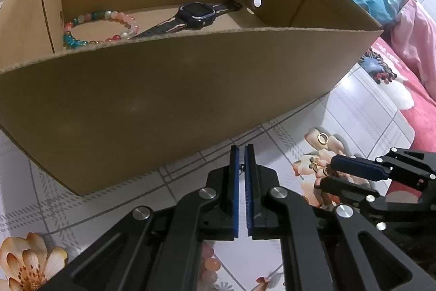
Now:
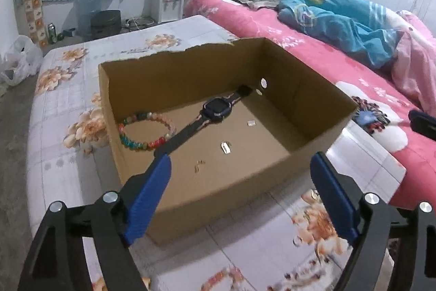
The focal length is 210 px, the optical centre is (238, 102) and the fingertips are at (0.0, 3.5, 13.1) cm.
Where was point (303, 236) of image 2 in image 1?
[309, 194]
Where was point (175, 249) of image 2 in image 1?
[107, 204]
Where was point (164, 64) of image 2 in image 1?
out of view
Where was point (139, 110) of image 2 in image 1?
[97, 8]
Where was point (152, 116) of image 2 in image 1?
[111, 15]
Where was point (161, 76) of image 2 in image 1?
out of view
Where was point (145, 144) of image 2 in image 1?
[92, 43]
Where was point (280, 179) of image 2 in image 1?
[279, 108]
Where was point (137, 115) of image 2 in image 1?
[92, 14]
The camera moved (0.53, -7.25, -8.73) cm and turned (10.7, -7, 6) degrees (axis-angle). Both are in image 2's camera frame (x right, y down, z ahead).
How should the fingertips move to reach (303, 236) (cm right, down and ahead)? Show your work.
Same point in image 1: (309, 194)
Lens distortion: too large to triangulate
Depth ≈ 22.3 cm
Right of the camera ≈ 8.5 cm
Down from the camera ≈ 17.3 cm
Offset = (right, down, depth) - fingertips = (8.5, 17.3, 22.3) - (0.0, 3.5, 13.1) = (8.5, 13.8, 9.2) cm
Between the fingers? no
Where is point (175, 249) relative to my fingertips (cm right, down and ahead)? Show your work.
Same point in image 1: (107, 204)
Lens distortion: too large to triangulate
Depth ≈ 18.8 cm
Right of the camera ≈ -7.1 cm
Down from the camera ≈ 16.6 cm
Offset = (right, down, depth) - fingertips = (-7.1, 16.6, 18.8) - (0.0, 3.5, 13.1) = (-7.1, 13.1, 5.7) cm
Between the fingers? no
